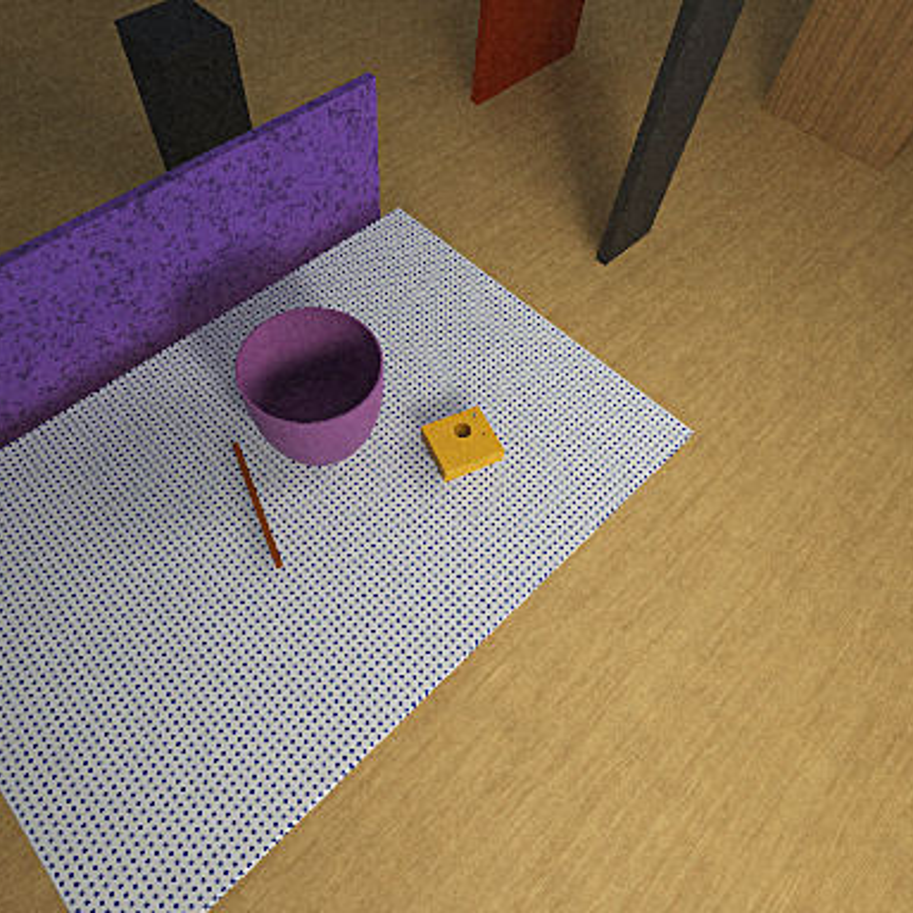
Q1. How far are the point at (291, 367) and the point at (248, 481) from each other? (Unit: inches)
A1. 7

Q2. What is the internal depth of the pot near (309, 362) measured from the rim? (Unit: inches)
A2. 5

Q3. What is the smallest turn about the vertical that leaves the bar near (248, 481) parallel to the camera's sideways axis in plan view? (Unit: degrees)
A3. 64

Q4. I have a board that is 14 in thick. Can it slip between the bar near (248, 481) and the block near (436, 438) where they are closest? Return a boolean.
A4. False

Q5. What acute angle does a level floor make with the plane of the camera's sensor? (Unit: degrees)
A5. 30

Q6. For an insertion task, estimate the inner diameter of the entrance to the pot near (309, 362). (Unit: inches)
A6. 7

